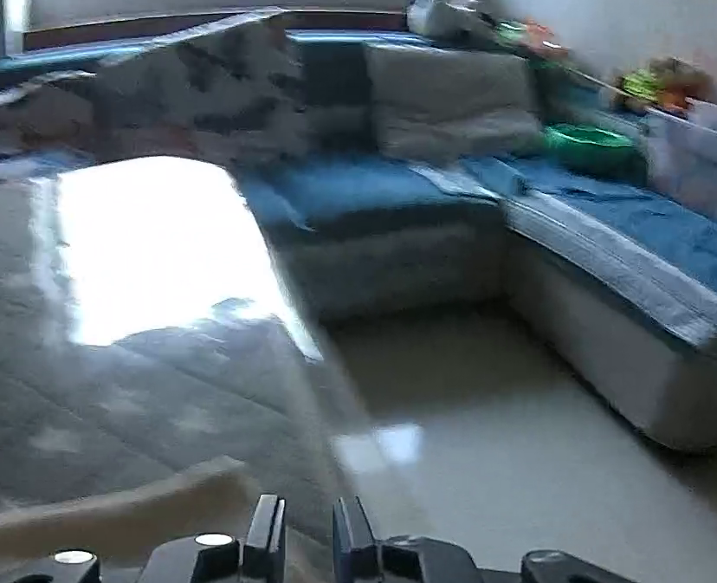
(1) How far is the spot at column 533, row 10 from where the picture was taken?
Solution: Depth: 259.7 centimeters.
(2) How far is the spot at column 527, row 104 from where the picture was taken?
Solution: Depth: 218.5 centimeters.
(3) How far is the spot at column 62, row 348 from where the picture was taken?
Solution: Depth: 32.4 centimeters.
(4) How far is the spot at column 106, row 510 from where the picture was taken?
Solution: Depth: 20.8 centimeters.
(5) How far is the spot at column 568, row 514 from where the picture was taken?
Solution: Depth: 113.6 centimeters.
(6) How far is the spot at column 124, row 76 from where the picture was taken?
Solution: Depth: 176.7 centimeters.
